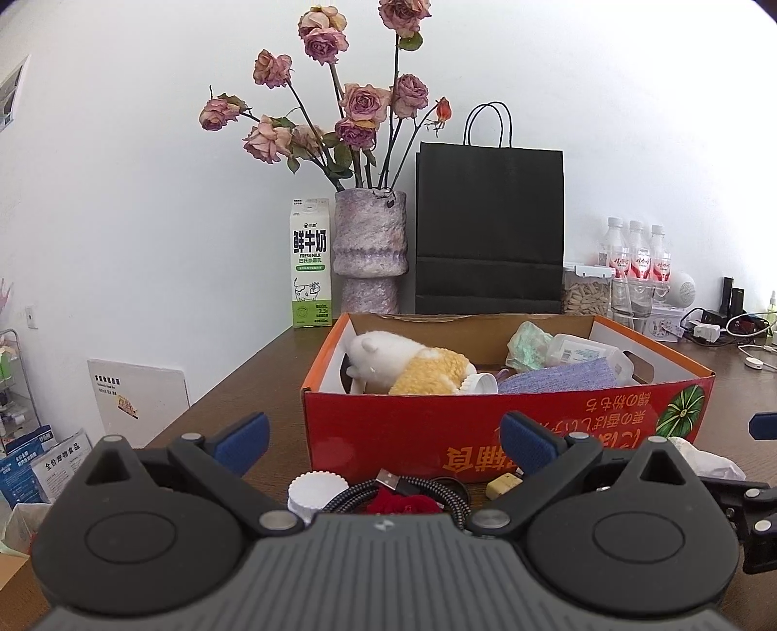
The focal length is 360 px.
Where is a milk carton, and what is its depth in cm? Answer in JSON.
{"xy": [311, 262], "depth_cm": 63.2}
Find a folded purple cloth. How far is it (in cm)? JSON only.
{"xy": [559, 376], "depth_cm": 30.5}
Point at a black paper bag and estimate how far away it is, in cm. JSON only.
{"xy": [488, 228], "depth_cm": 57.9}
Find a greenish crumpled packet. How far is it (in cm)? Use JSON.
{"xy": [530, 342], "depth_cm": 38.9}
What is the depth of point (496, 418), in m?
0.211
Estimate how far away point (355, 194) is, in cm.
57.1
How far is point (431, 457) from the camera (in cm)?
22.0
